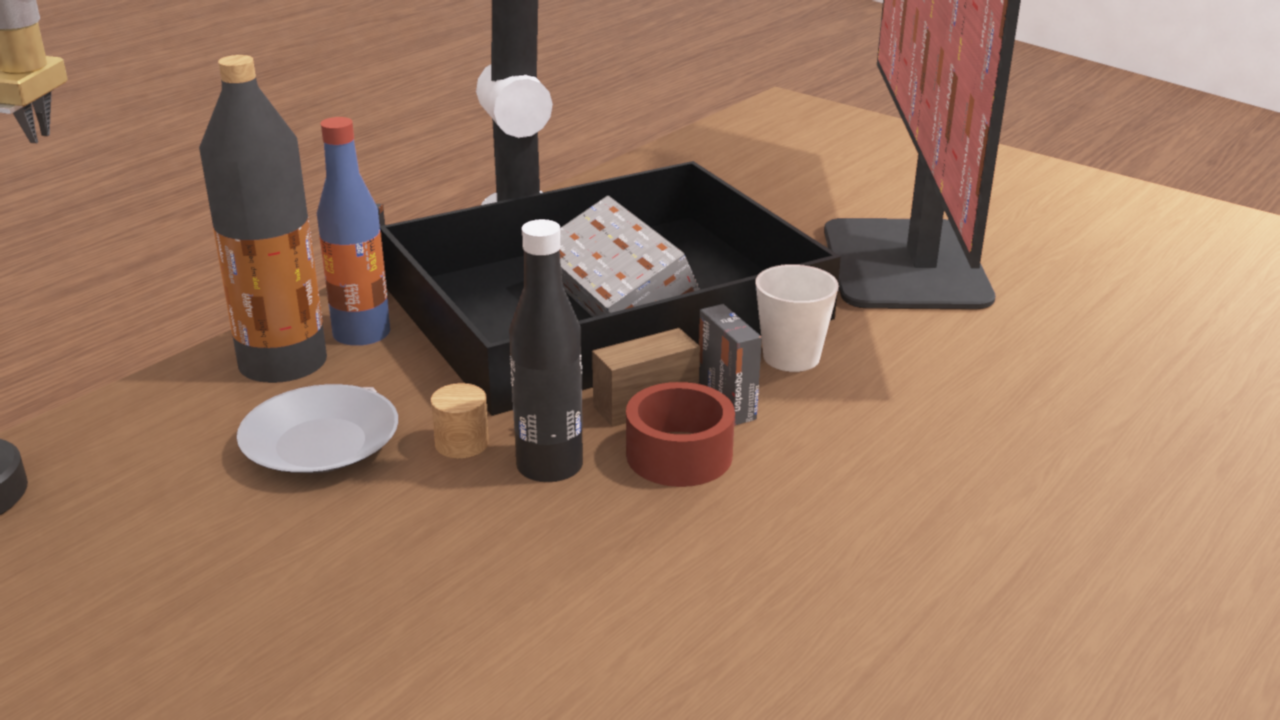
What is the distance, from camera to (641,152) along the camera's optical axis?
5.935 feet

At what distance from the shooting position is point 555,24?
4.789 m

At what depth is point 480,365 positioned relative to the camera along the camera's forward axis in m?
1.223

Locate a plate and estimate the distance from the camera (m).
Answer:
[317, 428], 1.204 m

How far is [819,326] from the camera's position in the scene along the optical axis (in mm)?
1277

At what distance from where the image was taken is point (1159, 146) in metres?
3.768

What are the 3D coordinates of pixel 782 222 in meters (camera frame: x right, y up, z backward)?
(0.157, 0.152, -1.432)

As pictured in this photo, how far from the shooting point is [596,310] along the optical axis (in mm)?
1352

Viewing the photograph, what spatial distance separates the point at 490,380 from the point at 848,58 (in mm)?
3520

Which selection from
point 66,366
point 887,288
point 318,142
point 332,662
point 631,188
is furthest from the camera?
point 318,142

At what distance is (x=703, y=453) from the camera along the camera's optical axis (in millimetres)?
1122

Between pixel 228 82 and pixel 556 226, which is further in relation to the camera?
pixel 228 82

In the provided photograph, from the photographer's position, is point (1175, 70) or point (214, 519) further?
point (1175, 70)

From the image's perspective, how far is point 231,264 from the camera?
1.220 metres

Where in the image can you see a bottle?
(261, 231)

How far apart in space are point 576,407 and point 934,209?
0.545 metres

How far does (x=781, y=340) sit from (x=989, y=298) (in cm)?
28.2

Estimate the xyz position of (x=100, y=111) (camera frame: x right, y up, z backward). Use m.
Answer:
(-1.648, 0.759, -3.971)

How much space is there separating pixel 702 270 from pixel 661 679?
0.649 meters
